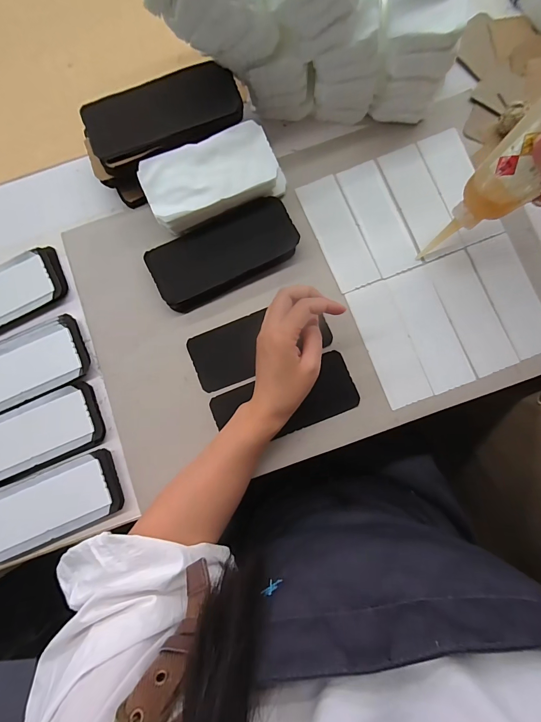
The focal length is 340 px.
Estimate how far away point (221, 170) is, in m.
0.370
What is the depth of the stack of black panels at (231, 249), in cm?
41.3
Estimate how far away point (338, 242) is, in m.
0.418
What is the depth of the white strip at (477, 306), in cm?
40.5
